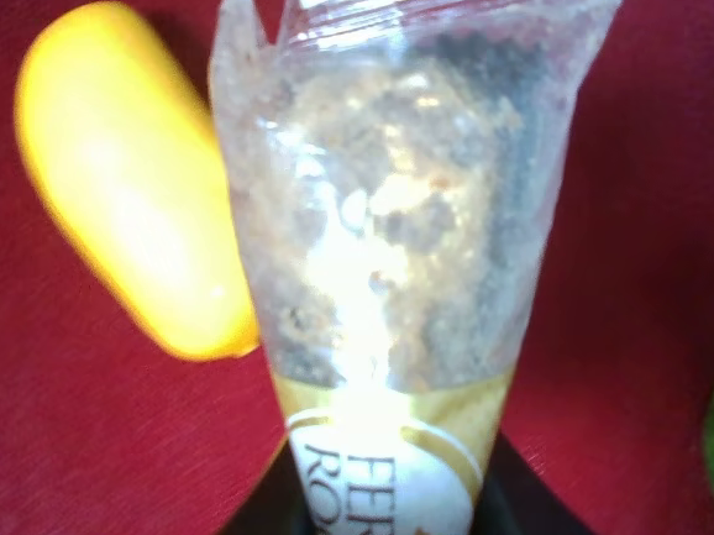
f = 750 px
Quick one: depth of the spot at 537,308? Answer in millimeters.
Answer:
294 mm
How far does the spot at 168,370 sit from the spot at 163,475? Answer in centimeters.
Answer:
4.0 cm
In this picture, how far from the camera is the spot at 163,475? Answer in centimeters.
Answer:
28.4 cm
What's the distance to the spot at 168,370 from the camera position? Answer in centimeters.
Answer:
28.3 cm
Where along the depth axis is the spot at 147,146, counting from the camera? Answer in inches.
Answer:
8.9 in
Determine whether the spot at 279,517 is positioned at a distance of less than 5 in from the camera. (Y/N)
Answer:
Y
